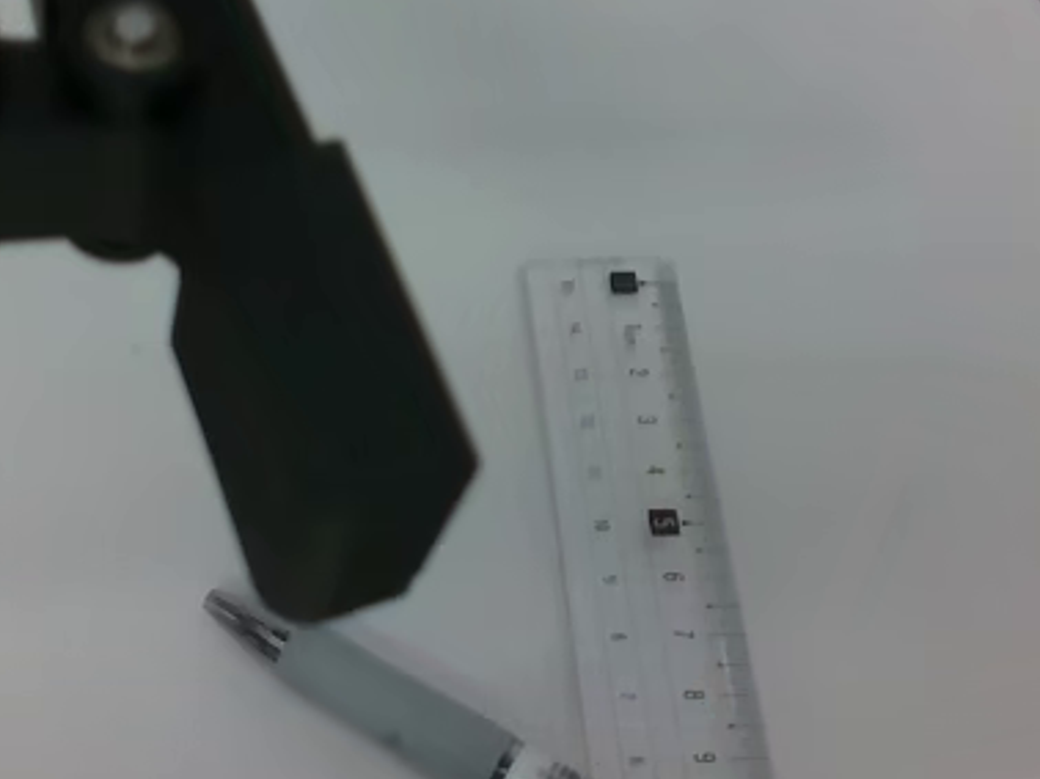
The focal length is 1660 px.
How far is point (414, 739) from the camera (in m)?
0.26
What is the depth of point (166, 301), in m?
0.30
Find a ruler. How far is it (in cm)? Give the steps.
Position in the image: (667, 695)
Edges: (569, 596), (731, 565)
Span in the image = √((731 − 569)² + (596 − 565)²) = 165 px
Physical span ≈ 2.8 cm
Distance from the camera = focal length × physical span / span in the image = 1660 × 2.8 / 165 = 28.2 cm
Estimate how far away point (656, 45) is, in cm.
33.7
